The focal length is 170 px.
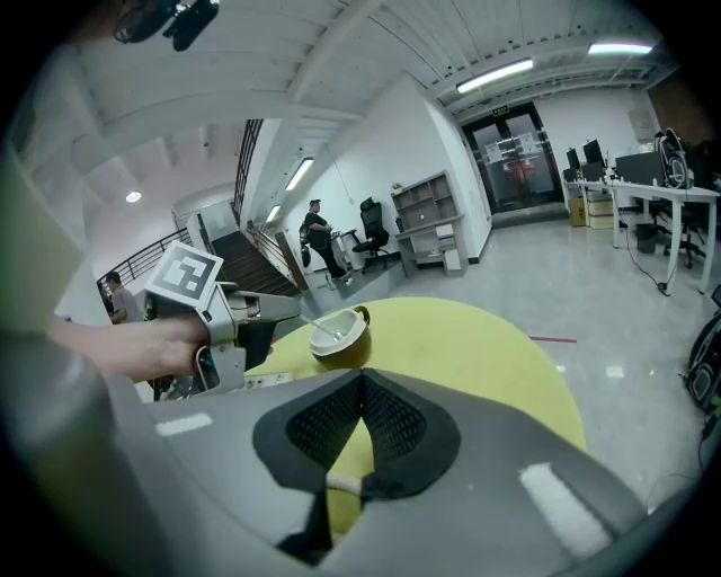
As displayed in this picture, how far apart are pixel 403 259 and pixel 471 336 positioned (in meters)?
2.310

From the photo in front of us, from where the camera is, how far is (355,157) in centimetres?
250.3

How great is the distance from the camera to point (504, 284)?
54.77 inches

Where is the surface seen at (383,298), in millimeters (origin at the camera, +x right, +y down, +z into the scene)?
(270, 165, 2233)

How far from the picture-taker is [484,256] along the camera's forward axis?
2.110m

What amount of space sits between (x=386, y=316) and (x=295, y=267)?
10.404ft

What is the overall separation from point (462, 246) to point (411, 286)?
0.849m

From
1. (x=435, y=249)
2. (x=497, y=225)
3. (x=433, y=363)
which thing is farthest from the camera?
(x=497, y=225)

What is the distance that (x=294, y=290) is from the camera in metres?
3.294

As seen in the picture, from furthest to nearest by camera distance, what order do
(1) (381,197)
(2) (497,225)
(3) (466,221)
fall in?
(2) (497,225)
(1) (381,197)
(3) (466,221)

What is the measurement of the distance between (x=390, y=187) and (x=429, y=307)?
258.7 cm

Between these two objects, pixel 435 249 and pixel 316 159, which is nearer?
pixel 435 249

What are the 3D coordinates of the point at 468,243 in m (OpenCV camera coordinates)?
(1.387, -0.551, 2.013)

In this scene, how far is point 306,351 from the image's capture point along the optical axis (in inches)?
13.46

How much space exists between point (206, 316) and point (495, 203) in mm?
4640

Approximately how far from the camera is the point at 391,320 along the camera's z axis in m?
0.327

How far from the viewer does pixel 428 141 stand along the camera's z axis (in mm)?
1695

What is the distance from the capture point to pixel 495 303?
1.239m

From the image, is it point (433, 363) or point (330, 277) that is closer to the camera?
point (433, 363)

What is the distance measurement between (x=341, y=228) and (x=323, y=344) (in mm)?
3569

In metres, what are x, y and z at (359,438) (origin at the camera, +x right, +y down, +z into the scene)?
(-0.003, 0.154, 0.136)

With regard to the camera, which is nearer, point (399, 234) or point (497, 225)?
point (399, 234)

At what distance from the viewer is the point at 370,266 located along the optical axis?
2.938 meters
